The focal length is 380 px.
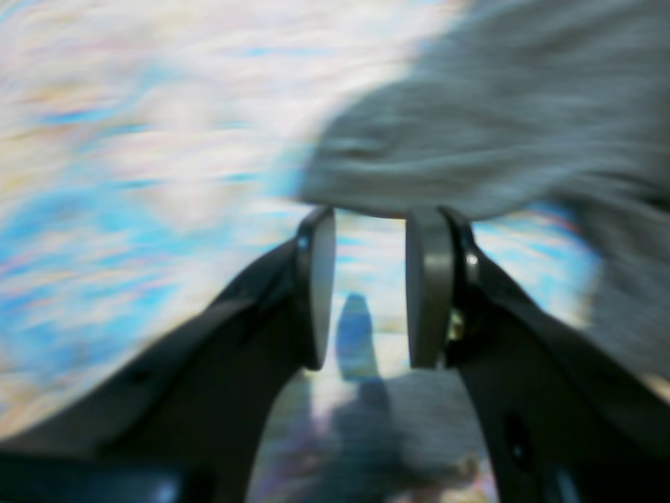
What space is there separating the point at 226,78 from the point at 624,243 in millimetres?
273

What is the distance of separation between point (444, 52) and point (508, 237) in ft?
0.435

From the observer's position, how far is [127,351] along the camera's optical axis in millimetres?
213

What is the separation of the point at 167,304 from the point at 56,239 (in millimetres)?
69

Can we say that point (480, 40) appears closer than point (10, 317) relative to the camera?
No

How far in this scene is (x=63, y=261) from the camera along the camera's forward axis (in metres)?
0.220

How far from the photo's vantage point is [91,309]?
0.216 meters

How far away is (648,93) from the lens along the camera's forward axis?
24.1 cm

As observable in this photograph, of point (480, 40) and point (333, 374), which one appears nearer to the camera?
point (333, 374)

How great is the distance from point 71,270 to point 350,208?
15.2cm

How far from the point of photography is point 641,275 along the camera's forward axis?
22.0cm

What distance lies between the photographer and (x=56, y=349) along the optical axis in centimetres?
21.3

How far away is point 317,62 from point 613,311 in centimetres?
24.5

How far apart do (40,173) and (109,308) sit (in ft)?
0.276

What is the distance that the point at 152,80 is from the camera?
0.239 m

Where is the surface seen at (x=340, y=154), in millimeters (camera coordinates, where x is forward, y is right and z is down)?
(234, 4, -59)

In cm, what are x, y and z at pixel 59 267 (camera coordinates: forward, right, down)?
(22.0, -14.4, 0.8)

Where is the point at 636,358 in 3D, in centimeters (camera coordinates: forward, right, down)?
(21.1, 18.7, 6.6)

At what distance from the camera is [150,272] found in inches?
8.64

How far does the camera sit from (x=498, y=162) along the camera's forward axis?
0.776 ft
